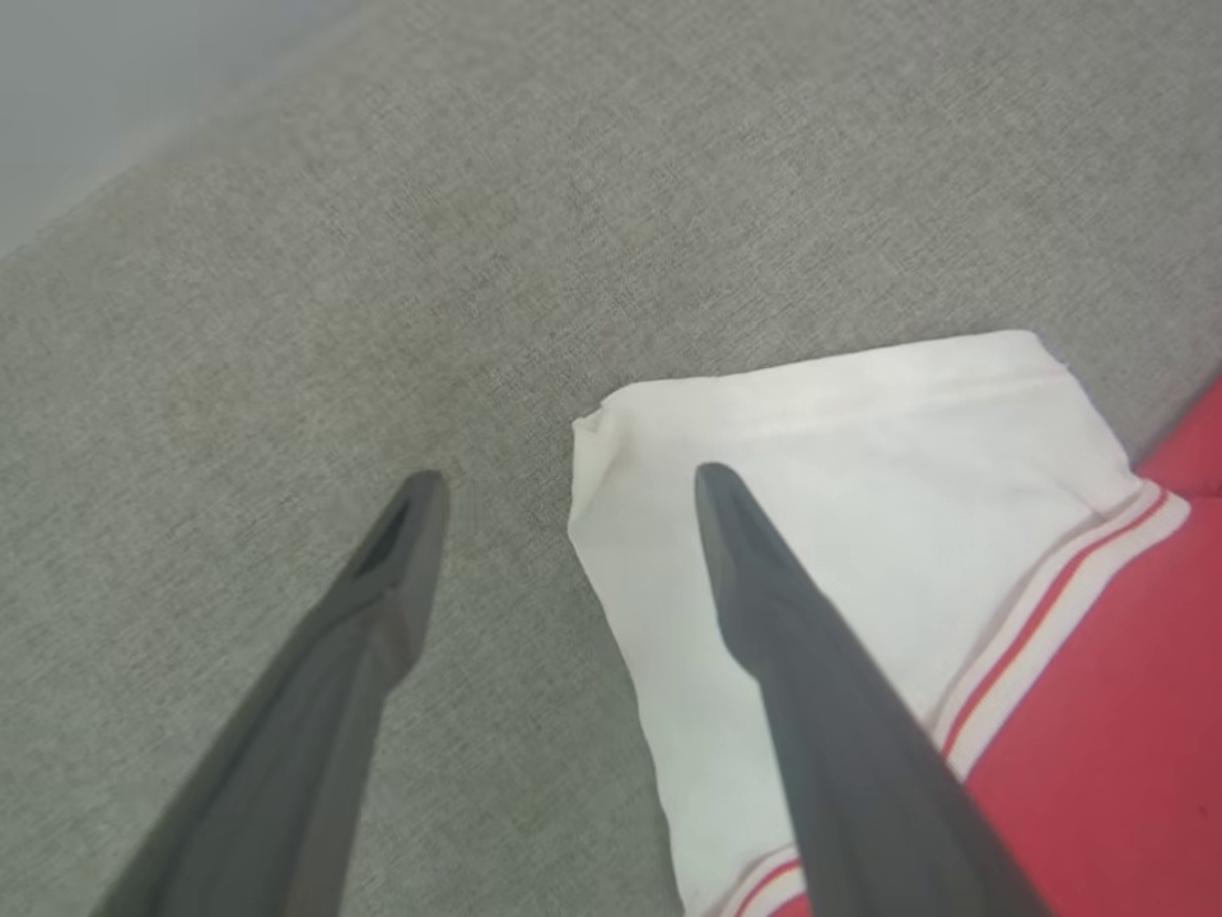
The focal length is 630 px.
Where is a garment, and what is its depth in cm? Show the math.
Location: (926, 456)
Edge pixels: (664, 381), (934, 708)
Size in pixels = √((934 - 664)² + (708 - 381)²) = 424 px
True size ≈ 11.1 cm
Distance from the camera = focal length · true size / size in pixels = 630 · 11.1 / 424 = 16.5 cm
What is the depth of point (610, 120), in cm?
18.5
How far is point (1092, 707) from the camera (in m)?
0.168
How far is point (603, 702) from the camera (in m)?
0.161
